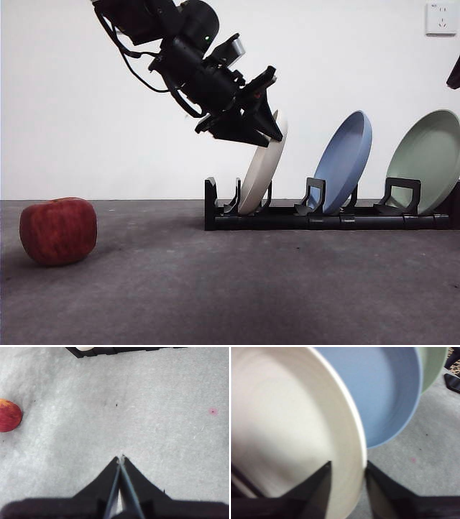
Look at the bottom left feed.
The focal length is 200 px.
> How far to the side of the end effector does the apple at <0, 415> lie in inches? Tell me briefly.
Estimate: 9.8in left.
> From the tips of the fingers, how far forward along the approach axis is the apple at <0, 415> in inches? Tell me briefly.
Roughly 11.1in ahead of the tips.
